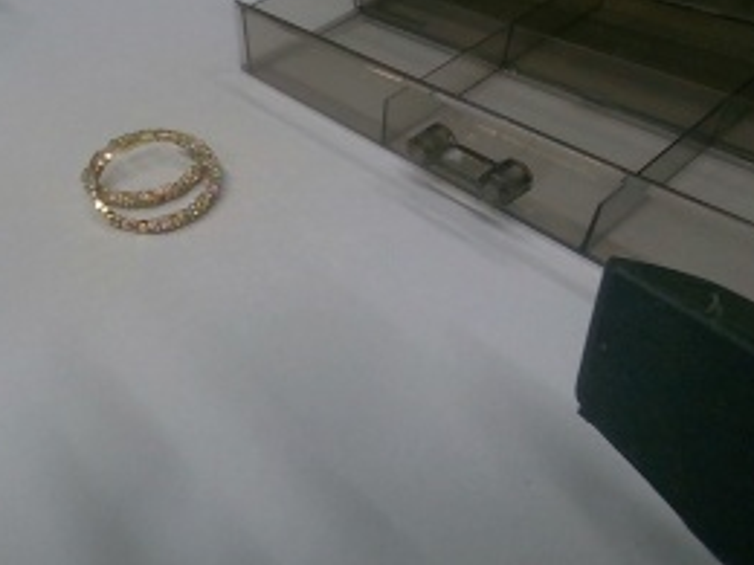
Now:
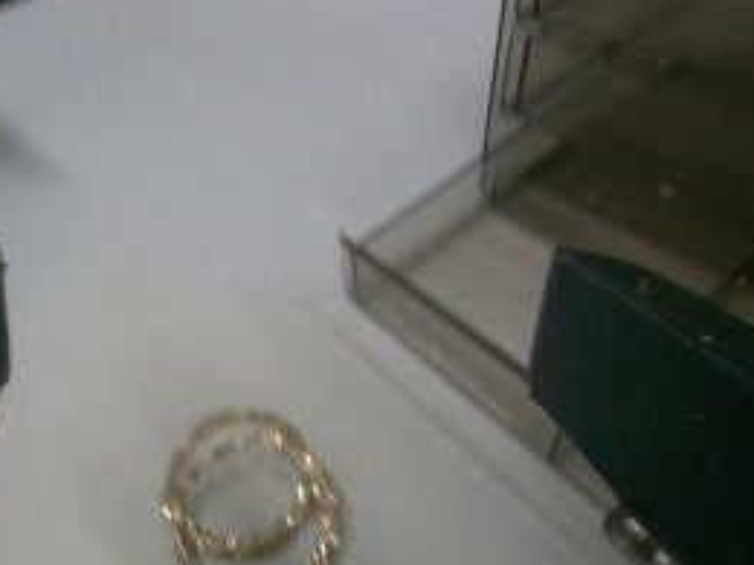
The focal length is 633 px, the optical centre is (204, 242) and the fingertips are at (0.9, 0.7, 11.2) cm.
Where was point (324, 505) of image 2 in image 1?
[210, 176]
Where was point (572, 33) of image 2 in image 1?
out of view
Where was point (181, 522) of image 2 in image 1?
[97, 188]
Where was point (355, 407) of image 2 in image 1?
[241, 126]
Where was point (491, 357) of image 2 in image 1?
[350, 56]
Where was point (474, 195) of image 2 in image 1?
out of view
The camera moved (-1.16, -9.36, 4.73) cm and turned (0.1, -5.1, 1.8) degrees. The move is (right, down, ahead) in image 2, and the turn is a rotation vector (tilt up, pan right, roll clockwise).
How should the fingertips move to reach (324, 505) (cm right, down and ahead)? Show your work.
In image 1: (210, 176)
Lens distortion: small
Corrected for the turn = (210, 176) rotated by (-0.1, 5.1, -1.8) degrees = (264, 176)
Parallax in y = 176 − 505 = -329 px
Pixels from centre = 176 − 242 = -66 px
Depth = (focal length × move down − pixels from centre × move ahead) / parallax = (633 × (-9.36) − (-66) × 4.73) / (-329) = (-5924.88 − (-312.18)) / (-329) = -5612.7 / (-329) = 17.1 cm
Right of the camera = (x − centre x) × depth / focal length = (324 − 204) × 17.1 / 633 = 3.2 cm
Down from the camera = (y − centre y) × depth / focal length = (505 − 242) × 17.1 / 633 = 7.1 cm
Offset = (right, down, depth) − fingertips = (3.2, 7.1, 17.1) − (0.9, 0.7, 11.2) = (2.3, 6.4, 5.9) cm
Between the fingers? no
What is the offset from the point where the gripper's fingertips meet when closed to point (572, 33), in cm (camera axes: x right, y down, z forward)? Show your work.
In image 1: out of view, so can't triangulate
Depth by eye ≈ 17.8 cm
Right of the camera ≈ 10.5 cm
Down from the camera ≈ -6.0 cm
Offset = (right, down, depth) − fingertips = (10.5, -6.0, 17.8) − (0.9, 0.7, 11.2) = (9.6, -6.7, 6.6) cm
Between the fingers? no
